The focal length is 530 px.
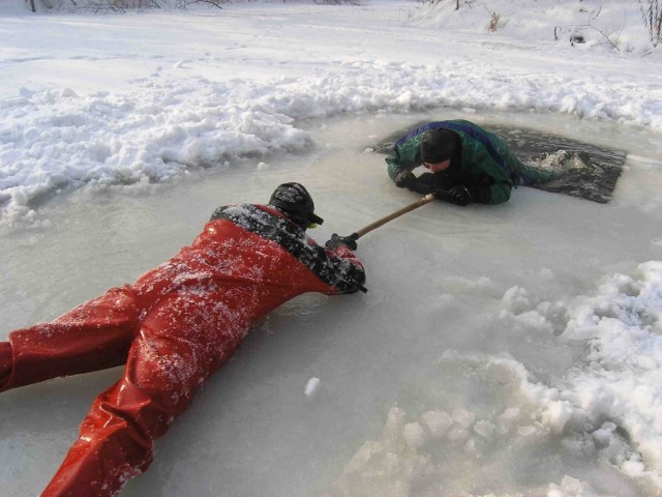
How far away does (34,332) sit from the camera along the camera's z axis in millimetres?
1899

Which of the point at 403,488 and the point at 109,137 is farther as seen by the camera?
the point at 109,137

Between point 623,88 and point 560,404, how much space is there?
5.56 meters

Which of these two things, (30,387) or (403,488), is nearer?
(403,488)

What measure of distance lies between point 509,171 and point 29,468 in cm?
324

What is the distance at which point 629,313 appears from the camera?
2.38 meters

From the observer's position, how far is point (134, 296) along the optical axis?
1.99 metres

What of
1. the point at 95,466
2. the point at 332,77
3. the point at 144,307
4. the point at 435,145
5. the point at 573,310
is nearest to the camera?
the point at 95,466

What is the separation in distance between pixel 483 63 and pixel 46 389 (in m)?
7.14

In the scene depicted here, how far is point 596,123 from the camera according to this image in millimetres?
5352

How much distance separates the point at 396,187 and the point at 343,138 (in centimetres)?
109

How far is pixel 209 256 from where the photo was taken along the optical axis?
7.14 feet

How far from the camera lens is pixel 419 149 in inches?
137

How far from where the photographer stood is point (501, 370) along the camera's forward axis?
2092 mm

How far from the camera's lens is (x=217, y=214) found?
94.2 inches

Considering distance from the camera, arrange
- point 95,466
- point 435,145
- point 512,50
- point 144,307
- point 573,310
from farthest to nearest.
point 512,50, point 435,145, point 573,310, point 144,307, point 95,466

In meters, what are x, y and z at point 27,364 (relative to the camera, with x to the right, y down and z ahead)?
(-1.07, 0.41, 1.86)

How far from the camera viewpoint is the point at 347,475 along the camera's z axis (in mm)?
1707

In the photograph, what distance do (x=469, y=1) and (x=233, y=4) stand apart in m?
8.04

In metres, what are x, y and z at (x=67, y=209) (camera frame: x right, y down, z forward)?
(-1.63, -0.24, 3.29)

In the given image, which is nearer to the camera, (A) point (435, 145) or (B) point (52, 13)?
(A) point (435, 145)

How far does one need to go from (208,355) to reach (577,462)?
4.32 ft

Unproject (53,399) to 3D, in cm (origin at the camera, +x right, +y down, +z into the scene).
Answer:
(-103, 56, 197)
